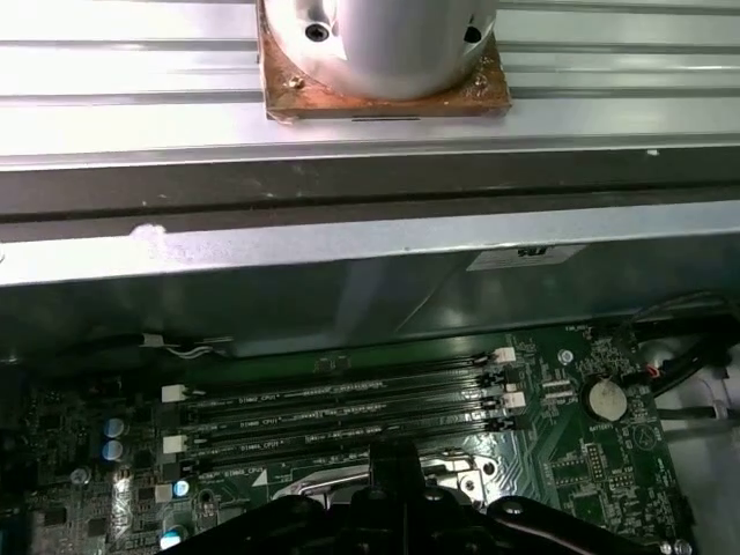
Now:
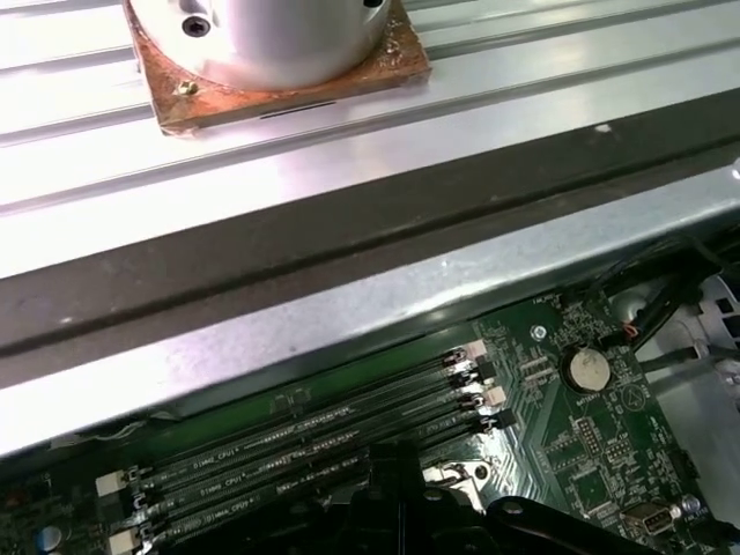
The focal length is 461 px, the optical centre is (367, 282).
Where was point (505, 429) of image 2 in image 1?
[519, 432]
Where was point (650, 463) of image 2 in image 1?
[649, 501]
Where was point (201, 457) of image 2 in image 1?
[247, 394]
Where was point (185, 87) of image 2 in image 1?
[294, 81]
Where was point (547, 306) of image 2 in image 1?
[578, 335]
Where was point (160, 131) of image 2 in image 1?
[265, 114]
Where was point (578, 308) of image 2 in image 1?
[607, 343]
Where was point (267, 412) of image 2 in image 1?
[311, 369]
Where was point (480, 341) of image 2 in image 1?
[511, 349]
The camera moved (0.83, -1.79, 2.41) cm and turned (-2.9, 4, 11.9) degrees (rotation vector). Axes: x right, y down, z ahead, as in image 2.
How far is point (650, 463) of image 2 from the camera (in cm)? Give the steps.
Match in image 1: (649, 501)
Lens distortion: small
Corrected for the turn = (649, 501) rotated by (2.9, -4, -11.9) degrees = (636, 410)
Shift in y = 410 - 463 = -53 px
Pixels from centre = 410 - 282 = 128 px
Depth = (focal length · move down - pixels from centre · move ahead) / shift = (461 · (-1.79) - 128 · 2.41) / (-53) = (-825.19 - 308.48) / (-53) = -1133.67 / (-53) = 21.4 cm
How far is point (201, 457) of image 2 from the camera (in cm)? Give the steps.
Match in image 1: (247, 394)
Lens distortion: small
Corrected for the turn = (247, 394) rotated by (2.9, -4, -11.9) degrees = (238, 397)
Shift in y = 397 - 457 = -60 px
Pixels from centre = 397 - 282 = 115 px
Depth = (focal length · move down - pixels from centre · move ahead) / shift = (461 · (-1.79) - 115 · 2.41) / (-60) = (-825.19 - 277.15) / (-60) = -1102.34 / (-60) = 18.4 cm
